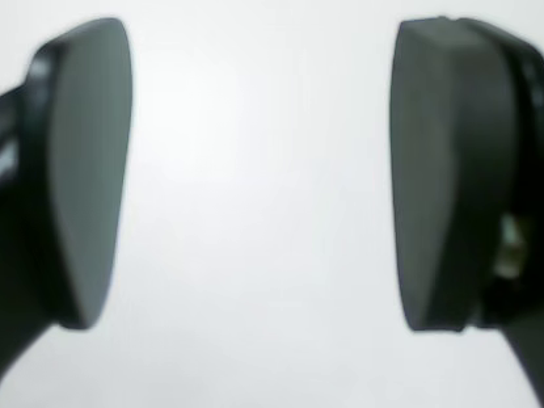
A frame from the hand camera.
### Please report the distance between the lens and pixel (x=29, y=256). Answer in a sentence.
Along the camera's viewing axis, pixel (x=29, y=256) is 8.9 centimetres out.

### Can you tell how far pixel (x=384, y=243) is from the camera? Answer in a sentence.
Pixel (x=384, y=243) sits 27.2 centimetres from the camera.

### Is pixel (x=404, y=388) nearer the camera than pixel (x=483, y=116), or is it the reverse? Answer in a sentence.
Between pixel (x=483, y=116) and pixel (x=404, y=388), the nearer to the camera turns out to be pixel (x=483, y=116).

